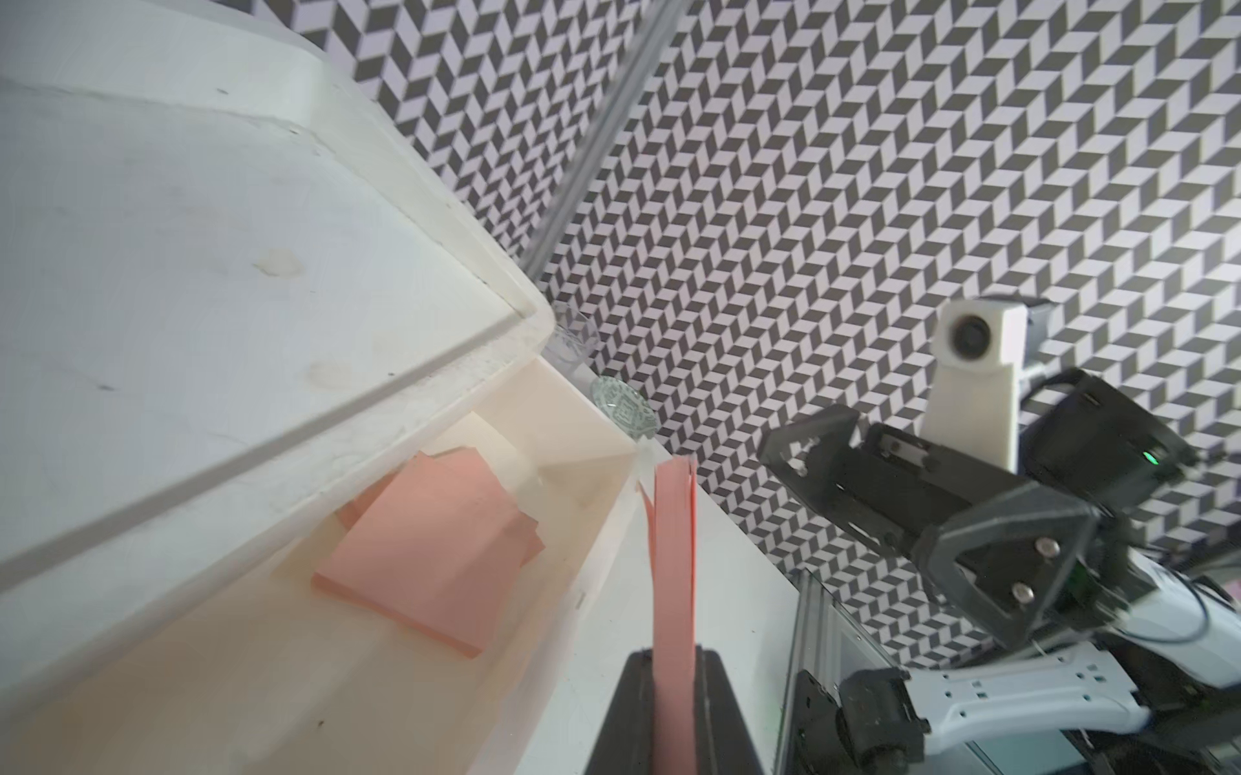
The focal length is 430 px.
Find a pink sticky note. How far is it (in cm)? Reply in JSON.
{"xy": [424, 560], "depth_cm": 21.1}
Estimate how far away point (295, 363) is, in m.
0.16
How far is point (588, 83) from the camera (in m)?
0.62
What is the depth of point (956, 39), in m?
0.52
